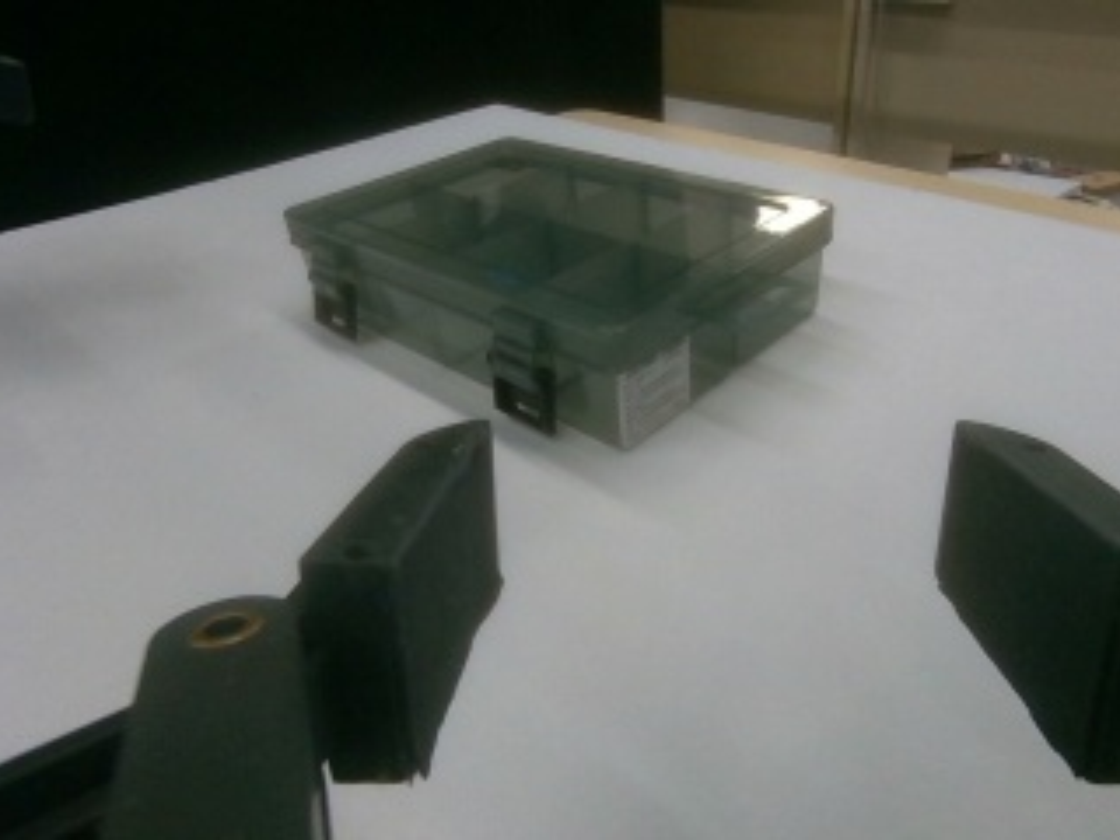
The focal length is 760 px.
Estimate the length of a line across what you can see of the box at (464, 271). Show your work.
Real size ≈ 21.5 cm
Edge pixels: (290, 235), (781, 337)
Apparent size = √((781 − 290)² + (337 − 235)²) = 501 px
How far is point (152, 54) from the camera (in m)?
0.721
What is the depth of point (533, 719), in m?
0.173
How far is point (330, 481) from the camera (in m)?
0.248
